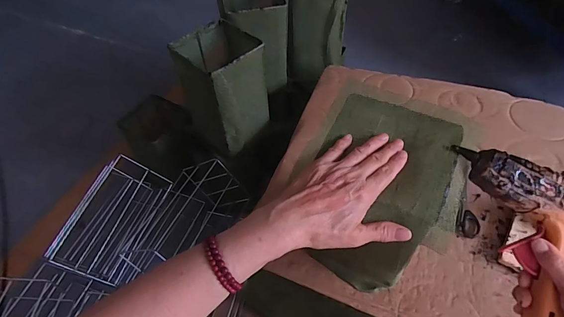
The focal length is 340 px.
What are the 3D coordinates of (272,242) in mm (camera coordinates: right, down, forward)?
(-9, 75, 307)

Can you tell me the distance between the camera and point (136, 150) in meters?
0.990

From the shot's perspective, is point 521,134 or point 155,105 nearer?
point 521,134

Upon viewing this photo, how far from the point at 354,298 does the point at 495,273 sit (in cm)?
22.7

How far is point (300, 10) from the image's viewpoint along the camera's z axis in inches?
33.20

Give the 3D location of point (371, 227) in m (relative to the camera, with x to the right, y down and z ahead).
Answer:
(0.088, 0.068, 0.339)

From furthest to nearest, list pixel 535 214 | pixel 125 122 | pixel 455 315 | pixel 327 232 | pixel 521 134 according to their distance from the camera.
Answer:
pixel 125 122 > pixel 521 134 > pixel 455 315 > pixel 535 214 > pixel 327 232

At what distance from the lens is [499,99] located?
2.523 ft

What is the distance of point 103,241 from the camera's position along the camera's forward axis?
2.787ft

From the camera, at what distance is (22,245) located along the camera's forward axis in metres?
0.966

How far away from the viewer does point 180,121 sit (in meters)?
0.934

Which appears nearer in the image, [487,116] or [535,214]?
[535,214]

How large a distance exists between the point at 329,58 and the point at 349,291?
2.095 feet

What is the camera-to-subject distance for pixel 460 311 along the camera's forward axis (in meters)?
0.513

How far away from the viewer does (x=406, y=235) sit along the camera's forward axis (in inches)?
13.26

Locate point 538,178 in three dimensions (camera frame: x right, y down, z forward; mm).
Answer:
(265, 20, 356)

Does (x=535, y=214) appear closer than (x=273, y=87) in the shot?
Yes

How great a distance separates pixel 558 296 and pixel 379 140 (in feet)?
0.753

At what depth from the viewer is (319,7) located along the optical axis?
2.744 ft

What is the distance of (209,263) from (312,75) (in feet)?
2.597

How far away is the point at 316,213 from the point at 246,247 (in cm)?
7.1

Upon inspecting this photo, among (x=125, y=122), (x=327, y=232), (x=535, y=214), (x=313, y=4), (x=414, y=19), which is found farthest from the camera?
(x=414, y=19)

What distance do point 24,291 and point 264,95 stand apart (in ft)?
2.215
